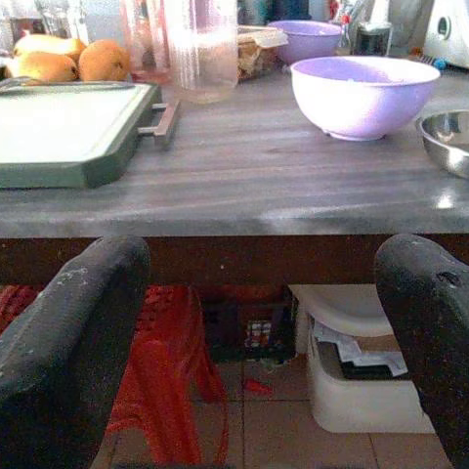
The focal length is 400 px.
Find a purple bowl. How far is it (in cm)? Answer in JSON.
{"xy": [357, 97], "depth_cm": 34.1}
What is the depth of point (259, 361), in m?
1.033
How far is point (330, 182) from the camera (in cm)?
31.7
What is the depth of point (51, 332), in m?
0.060
